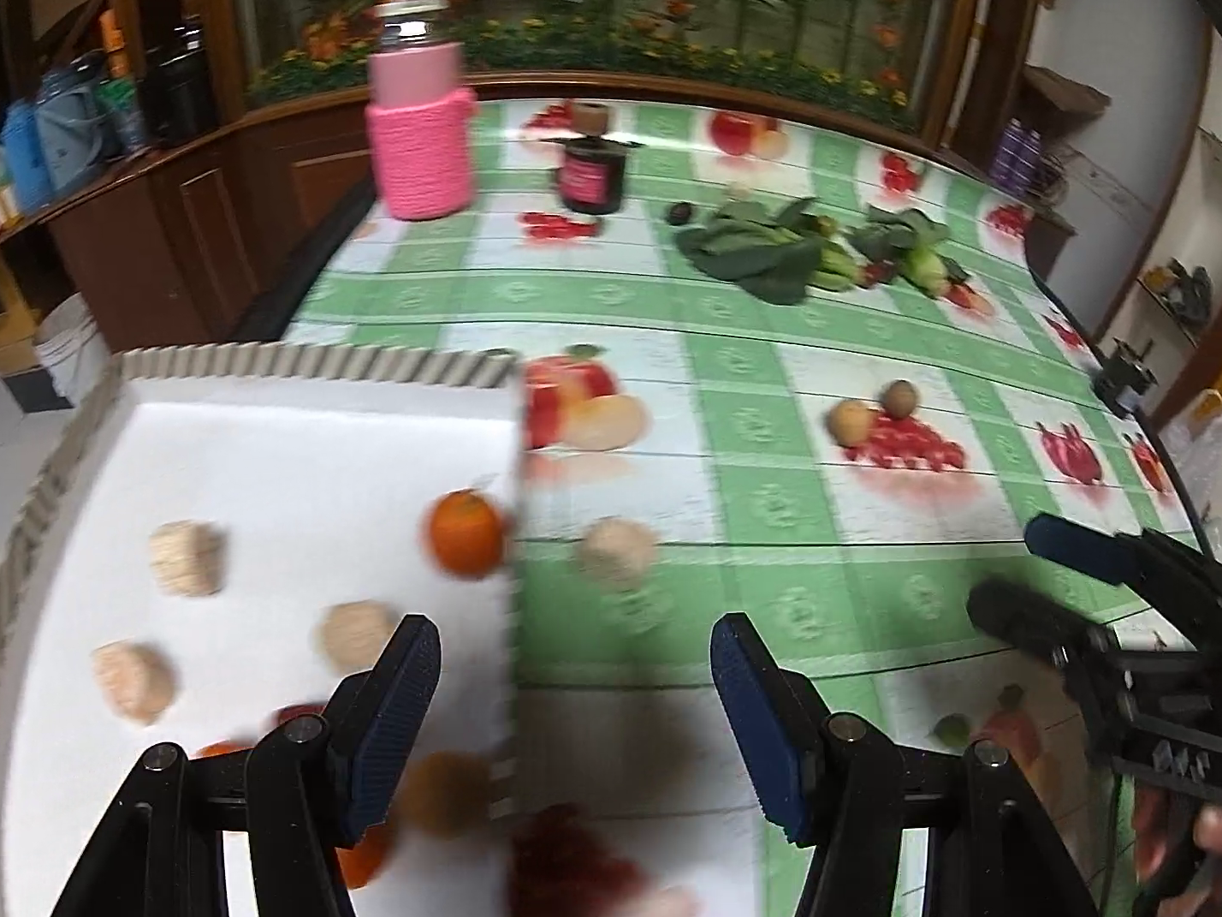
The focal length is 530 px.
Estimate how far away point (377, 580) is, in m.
0.184
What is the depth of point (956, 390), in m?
0.288
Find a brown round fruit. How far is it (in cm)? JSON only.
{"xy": [901, 397], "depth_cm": 25.0}
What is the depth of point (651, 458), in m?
0.236
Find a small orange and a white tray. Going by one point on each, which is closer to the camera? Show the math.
Small orange: at (464, 529), depth ≈ 17.2 cm
White tray: at (317, 455), depth ≈ 21.4 cm
Depths: 17.2 < 21.4
Answer: small orange
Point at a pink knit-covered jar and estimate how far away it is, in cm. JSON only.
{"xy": [421, 108], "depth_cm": 29.3}
